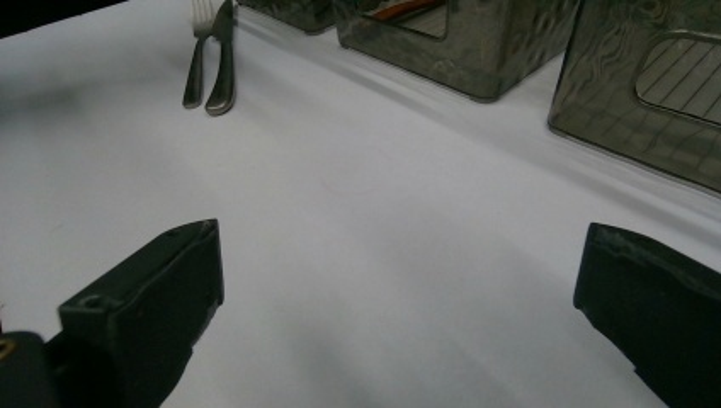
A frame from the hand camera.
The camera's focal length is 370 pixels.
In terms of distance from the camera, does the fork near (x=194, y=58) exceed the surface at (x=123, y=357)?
Yes.
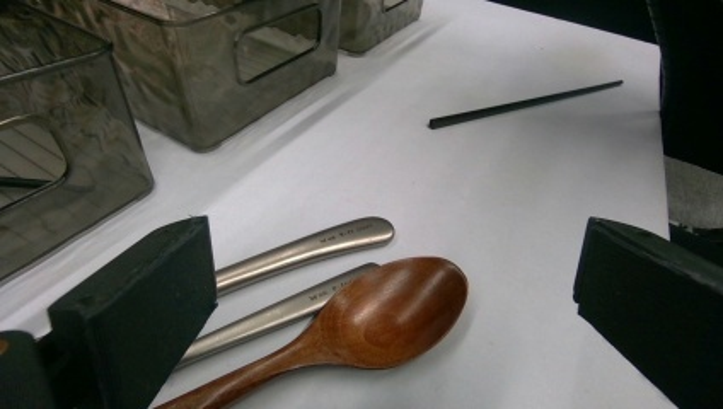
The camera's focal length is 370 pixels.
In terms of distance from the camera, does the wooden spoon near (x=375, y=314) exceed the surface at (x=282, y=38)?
No.
